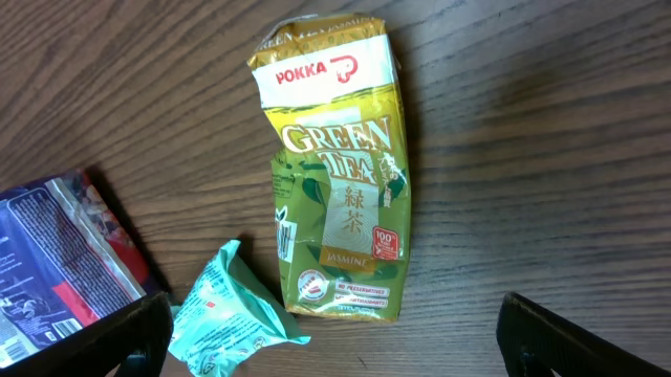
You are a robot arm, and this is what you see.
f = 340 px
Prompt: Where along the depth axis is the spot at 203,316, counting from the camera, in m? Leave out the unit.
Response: 0.221

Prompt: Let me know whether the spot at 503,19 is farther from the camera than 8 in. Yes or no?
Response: No.

